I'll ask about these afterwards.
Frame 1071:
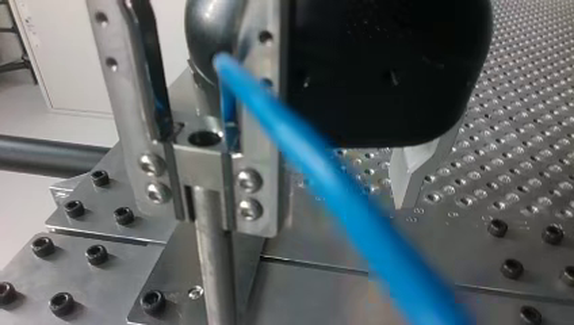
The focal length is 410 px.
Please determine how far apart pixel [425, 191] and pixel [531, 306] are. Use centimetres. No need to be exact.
9
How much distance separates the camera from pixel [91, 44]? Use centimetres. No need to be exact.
147
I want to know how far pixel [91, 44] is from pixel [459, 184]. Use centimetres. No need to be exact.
152
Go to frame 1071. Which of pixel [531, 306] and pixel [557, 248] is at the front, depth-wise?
pixel [531, 306]
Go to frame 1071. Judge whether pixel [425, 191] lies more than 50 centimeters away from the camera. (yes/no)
no
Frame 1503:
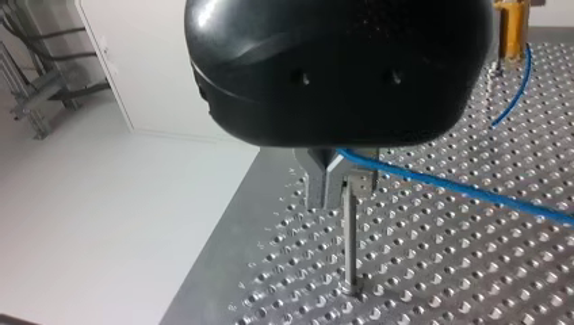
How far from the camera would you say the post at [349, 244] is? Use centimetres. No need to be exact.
28
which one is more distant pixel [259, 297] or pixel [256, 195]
pixel [256, 195]
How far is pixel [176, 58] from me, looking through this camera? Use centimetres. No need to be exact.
146
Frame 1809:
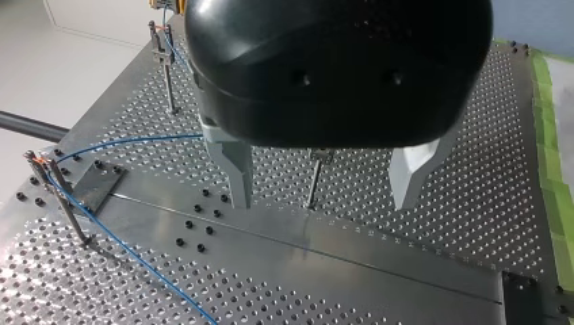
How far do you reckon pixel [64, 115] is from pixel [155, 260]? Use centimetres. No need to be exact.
135
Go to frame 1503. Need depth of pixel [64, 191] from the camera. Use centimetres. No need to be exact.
154
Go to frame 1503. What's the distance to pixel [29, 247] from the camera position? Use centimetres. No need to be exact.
135
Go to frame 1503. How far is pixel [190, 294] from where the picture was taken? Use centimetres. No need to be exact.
33
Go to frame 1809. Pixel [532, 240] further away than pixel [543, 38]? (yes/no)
no
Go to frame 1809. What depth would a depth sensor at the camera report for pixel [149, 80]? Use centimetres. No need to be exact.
79
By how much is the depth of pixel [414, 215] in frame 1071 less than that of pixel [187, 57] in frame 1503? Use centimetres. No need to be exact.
120
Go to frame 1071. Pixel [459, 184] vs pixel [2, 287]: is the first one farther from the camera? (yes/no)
yes
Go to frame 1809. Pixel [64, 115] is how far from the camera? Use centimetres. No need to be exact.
164
